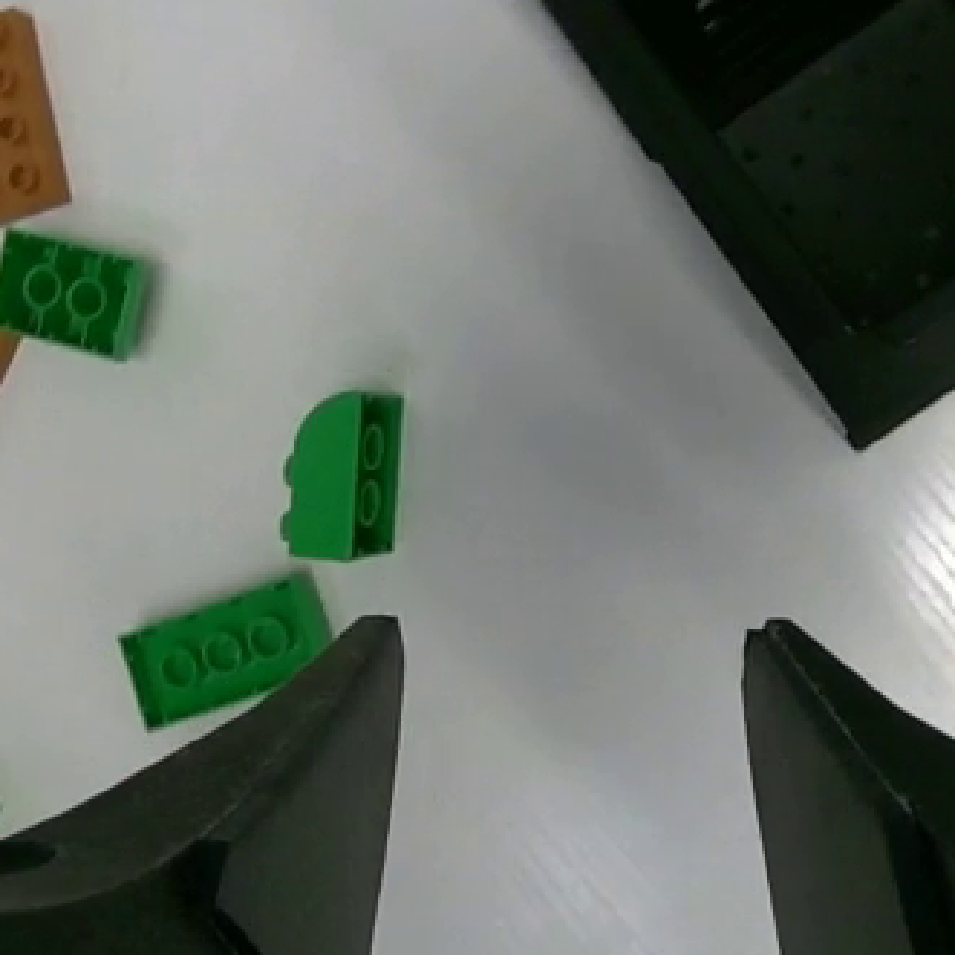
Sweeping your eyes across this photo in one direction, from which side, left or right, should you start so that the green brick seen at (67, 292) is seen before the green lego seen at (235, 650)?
Left
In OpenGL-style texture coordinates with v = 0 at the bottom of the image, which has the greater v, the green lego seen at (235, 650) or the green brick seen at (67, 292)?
The green brick
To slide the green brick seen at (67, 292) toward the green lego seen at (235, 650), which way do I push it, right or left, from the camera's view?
Right
